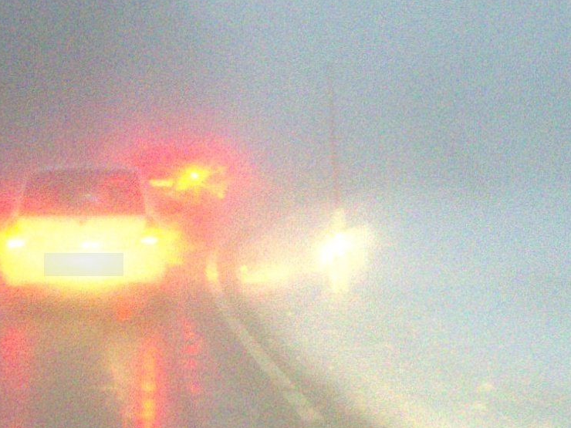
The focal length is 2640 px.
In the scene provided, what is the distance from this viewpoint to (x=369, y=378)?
17693 millimetres

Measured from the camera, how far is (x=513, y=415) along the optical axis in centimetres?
1459

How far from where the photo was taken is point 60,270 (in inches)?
938

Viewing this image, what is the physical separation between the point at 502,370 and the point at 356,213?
6.52 m

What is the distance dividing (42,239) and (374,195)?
3.04 meters

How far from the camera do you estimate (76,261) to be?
78.2 feet

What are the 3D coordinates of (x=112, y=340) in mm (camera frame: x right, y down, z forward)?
(-1563, 1132, 23812)

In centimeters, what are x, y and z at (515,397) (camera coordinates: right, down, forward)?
(136, 108, 1581)

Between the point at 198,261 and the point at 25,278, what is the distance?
1574mm

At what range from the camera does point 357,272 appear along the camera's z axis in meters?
24.1

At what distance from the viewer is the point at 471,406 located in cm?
1507

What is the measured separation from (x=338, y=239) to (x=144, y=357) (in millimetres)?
2062

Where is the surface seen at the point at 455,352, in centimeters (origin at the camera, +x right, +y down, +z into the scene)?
(125, 101, 1957)

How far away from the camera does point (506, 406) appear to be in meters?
15.3

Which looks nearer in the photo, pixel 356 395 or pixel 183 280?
pixel 356 395

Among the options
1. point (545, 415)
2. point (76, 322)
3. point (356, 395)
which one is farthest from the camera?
point (76, 322)

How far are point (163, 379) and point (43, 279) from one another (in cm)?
142

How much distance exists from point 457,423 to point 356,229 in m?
10.1

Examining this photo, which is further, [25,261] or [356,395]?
[25,261]

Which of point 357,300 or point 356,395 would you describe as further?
point 357,300

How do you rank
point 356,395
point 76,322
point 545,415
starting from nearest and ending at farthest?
point 545,415 < point 356,395 < point 76,322

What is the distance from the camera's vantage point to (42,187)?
24.1 metres

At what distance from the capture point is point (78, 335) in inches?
938
